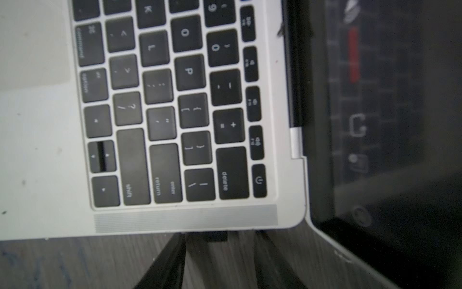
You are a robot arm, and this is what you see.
The side offset from the fingertips to the tiny black receiver at column 214, row 237 works out to 0.005 m left.
In the wrist camera image, the vertical offset of the tiny black receiver at column 214, row 237 from the gripper's pointing line is 0.004 m up.
In camera coordinates, the tiny black receiver at column 214, row 237 has a depth of 0.091 m.
